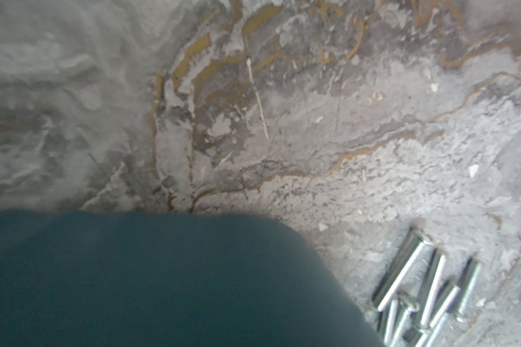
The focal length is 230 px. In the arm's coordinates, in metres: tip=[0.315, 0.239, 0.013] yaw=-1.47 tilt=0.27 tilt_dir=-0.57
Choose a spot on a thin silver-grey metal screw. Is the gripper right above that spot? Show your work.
Thin silver-grey metal screw: at (474, 266)
Going straight down, the gripper lands at: (265, 277)
Error right in the picture ≈ 0.115 m
Error up in the picture ≈ -0.010 m, after correcting for the viewing angle (in raw pixels, the point is above the landing spot)
Picture right, in the arm's axes = (cos(yaw), sin(yaw)) = (cos(-1.47), sin(-1.47)) = (0.101, -0.995)
Picture up, in the arm's axes = (-sin(yaw), cos(yaw)) = (0.995, 0.101)
Move = error right × picture right + error up × picture up = 0.115 × (0.101, -0.995) + (-0.010) × (0.995, 0.101) = (0.002, -0.115) m
Target = tip + move = (0.315, 0.239) + (0.002, -0.115) = (0.317, 0.124) m
Length of the move = √(0.002² + (-0.115)²) = 0.115 m
Lined up (within 0.02 m)? 0.115 ≥ 0.02, so no
